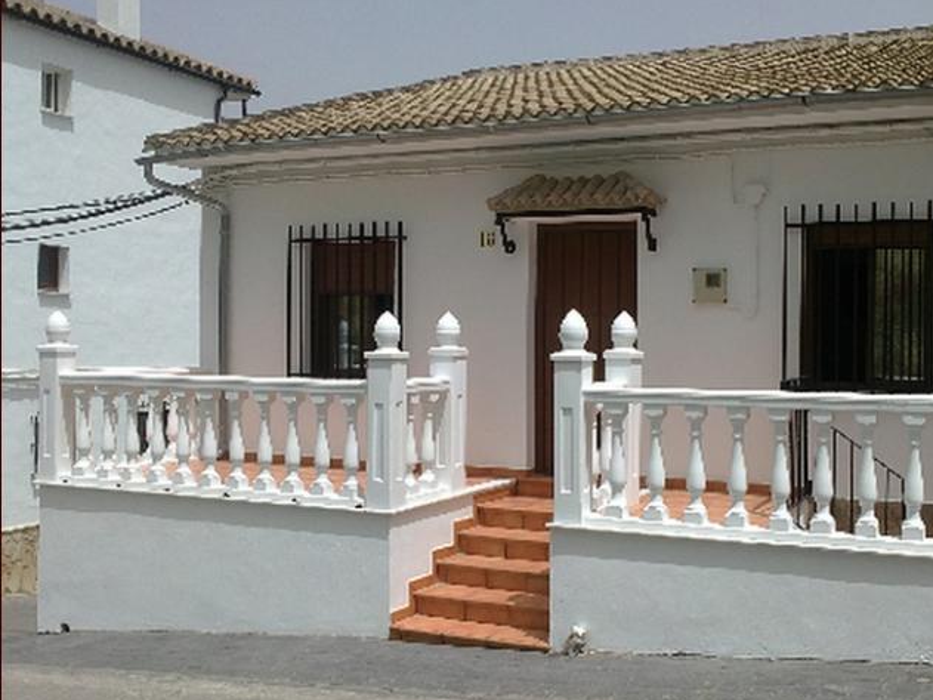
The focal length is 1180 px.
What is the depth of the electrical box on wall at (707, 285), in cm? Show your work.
Endpoints: (709, 266), (709, 305)
True size ≈ 30.2 cm
Size in the image = 305 - 266 = 39 px
Depth = focal length · true size / size in the image = 1180 · 30.2 / 39 = 913.7 cm
